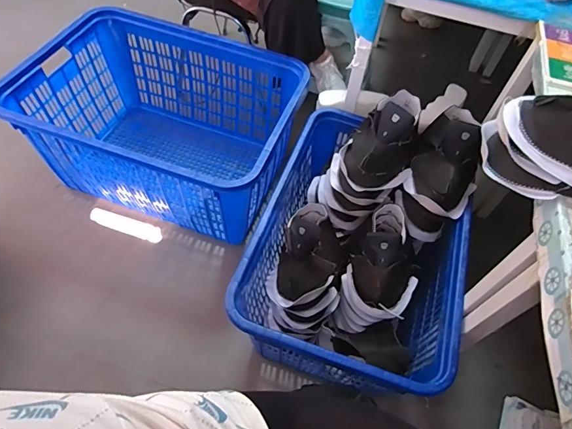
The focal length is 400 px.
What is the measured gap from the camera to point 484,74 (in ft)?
6.677

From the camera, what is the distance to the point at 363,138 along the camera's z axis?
1074mm

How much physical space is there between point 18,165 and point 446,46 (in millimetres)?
2105

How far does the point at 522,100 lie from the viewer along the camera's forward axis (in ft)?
2.086

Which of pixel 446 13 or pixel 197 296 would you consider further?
pixel 197 296

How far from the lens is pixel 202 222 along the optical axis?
130.7 centimetres

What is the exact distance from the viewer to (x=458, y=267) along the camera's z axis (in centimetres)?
96.4

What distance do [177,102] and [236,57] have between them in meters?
0.372

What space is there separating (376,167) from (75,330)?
102.5cm

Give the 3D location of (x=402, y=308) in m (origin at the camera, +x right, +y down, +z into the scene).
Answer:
(0.317, 0.255, 1.070)

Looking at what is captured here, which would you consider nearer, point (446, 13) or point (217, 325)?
point (446, 13)

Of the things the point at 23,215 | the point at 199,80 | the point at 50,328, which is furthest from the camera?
the point at 199,80

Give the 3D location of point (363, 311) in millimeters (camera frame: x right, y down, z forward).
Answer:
(218, 274, 1115)

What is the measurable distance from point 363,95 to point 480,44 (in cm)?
107.4

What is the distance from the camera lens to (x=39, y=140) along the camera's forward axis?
122.1cm

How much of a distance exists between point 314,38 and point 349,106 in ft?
1.079

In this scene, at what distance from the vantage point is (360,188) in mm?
1070

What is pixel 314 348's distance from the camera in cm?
81.8

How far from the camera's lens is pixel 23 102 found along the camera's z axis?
1.237 meters

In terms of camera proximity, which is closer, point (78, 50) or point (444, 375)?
point (444, 375)

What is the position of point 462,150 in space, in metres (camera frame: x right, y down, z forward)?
(0.447, -0.163, 0.992)

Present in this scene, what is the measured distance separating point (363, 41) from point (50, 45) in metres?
0.986

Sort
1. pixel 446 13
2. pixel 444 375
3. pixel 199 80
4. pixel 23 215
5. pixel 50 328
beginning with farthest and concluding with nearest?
pixel 199 80 → pixel 23 215 → pixel 50 328 → pixel 446 13 → pixel 444 375
